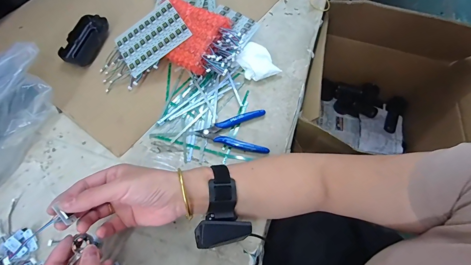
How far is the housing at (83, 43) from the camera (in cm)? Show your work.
Edges: (98, 15), (69, 63)
Real span parallel to the image plane ≈ 10.7 cm
Span in pixels = √((98 − 69)² + (63 − 15)²) = 56 px
Focal length ≈ 260 px
Depth = focal length × real span ÷ span in pixels = 260 × 10.7 ÷ 56 = 49.7 cm
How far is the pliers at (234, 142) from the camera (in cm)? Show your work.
Edges: (194, 131), (269, 151)
Real span parallel to the image plane ≈ 13.1 cm
Span in pixels = √((269 − 194)² + (151 − 131)²) = 78 px
Depth = focal length × real span ÷ span in pixels = 260 × 13.1 ÷ 78 = 43.7 cm
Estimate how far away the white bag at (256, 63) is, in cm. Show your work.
Edges: (248, 42), (271, 76)
Real span parallel to the image plane ≈ 7.7 cm
Span in pixels = √((271 − 248)² + (76 − 42)²) = 41 px
Depth = focal length × real span ÷ span in pixels = 260 × 7.7 ÷ 41 = 48.8 cm
